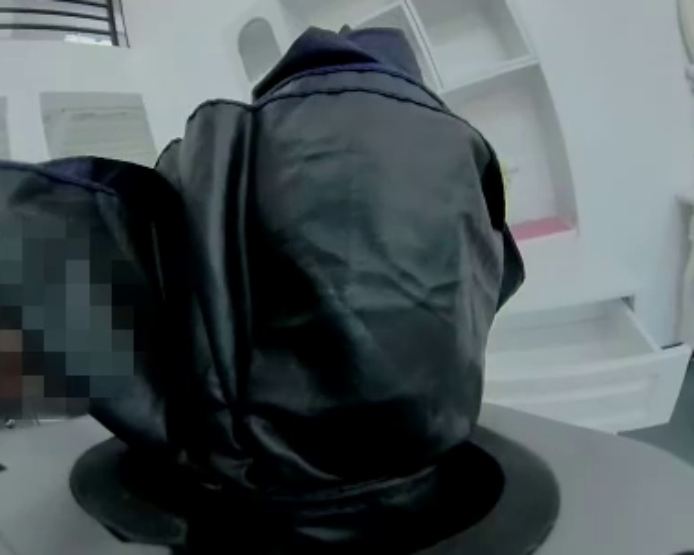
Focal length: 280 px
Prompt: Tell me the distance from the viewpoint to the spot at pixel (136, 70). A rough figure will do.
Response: 1.4 m.

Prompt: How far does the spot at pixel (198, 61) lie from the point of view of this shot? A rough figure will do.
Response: 1.2 m.

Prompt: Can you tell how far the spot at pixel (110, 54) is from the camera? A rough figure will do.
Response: 1.2 m.

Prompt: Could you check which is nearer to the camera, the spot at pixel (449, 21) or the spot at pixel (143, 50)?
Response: The spot at pixel (449, 21).

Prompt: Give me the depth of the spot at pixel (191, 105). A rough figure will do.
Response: 1.3 m.

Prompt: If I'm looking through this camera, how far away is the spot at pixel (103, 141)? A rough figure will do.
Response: 1.4 m.

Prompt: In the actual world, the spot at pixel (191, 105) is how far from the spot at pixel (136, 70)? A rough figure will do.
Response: 0.8 m.

